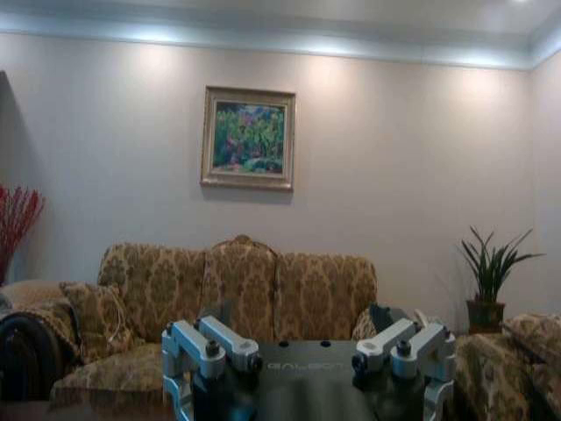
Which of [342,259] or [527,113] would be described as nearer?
[342,259]

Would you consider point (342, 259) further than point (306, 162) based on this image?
No

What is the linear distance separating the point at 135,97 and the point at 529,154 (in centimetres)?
354.3

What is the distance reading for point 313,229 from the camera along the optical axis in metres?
2.410

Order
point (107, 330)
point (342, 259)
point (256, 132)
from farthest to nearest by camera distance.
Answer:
1. point (256, 132)
2. point (342, 259)
3. point (107, 330)

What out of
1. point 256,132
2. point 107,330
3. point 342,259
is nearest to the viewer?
point 107,330

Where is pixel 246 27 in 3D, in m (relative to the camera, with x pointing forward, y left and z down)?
(2.549, 0.333, -1.257)

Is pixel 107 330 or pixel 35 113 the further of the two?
pixel 35 113

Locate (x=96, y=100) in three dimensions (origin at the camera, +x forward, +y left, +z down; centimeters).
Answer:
(242.5, 160.5, -73.3)

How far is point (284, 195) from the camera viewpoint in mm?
2429

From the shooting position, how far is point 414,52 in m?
2.634

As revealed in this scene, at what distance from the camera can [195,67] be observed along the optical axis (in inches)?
98.59

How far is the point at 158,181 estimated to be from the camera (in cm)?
238.3

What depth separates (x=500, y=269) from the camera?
7.043ft

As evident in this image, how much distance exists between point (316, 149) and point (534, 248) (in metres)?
2.030

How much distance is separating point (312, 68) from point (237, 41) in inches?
27.49

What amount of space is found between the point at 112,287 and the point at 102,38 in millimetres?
1698

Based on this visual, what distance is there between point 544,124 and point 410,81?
3.911 feet

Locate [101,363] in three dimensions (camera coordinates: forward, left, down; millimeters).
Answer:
(1476, 956, 585)

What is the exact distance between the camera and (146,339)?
1891 mm

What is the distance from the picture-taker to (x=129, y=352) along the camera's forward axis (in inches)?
65.87

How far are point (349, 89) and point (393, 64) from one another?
460 mm

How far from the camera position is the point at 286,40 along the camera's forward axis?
2.564m
